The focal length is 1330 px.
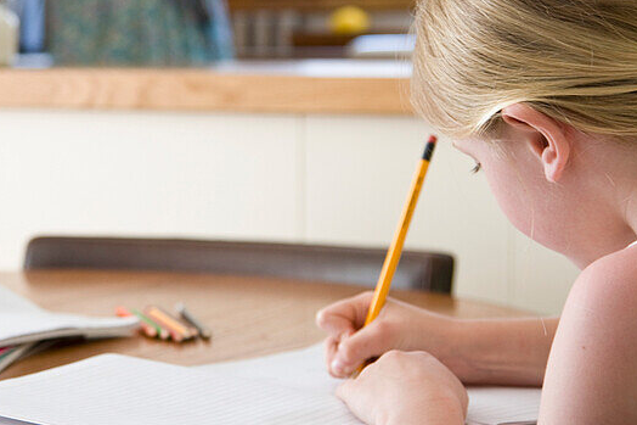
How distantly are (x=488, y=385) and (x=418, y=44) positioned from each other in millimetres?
261

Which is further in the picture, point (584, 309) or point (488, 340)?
point (488, 340)

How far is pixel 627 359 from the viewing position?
2.25ft

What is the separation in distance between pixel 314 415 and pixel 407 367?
7 cm

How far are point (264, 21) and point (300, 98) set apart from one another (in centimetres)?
458

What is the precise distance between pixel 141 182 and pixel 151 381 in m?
1.19

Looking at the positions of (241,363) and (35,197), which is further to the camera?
(35,197)

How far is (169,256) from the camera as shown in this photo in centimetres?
151

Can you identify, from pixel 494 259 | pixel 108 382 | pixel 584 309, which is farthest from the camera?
pixel 494 259

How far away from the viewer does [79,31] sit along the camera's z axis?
8.54ft

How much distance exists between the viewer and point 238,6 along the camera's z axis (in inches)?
266

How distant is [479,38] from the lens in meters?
0.79

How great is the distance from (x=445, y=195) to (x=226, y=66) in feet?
2.09

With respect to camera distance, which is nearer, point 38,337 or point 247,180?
point 38,337

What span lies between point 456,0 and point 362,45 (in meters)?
3.70

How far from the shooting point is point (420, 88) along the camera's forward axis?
0.87 meters

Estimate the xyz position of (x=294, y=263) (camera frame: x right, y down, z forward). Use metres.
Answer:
(-0.03, 0.06, 1.47)

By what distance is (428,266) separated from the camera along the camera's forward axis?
137 centimetres

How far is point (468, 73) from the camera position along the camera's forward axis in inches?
31.6

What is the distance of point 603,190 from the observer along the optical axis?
32.6 inches

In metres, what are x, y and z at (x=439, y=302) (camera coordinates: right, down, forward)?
(0.11, 0.08, 1.27)

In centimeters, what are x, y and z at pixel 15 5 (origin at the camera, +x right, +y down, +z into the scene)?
(-101, -69, 436)

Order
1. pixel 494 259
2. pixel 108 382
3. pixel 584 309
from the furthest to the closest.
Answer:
pixel 494 259 > pixel 108 382 > pixel 584 309
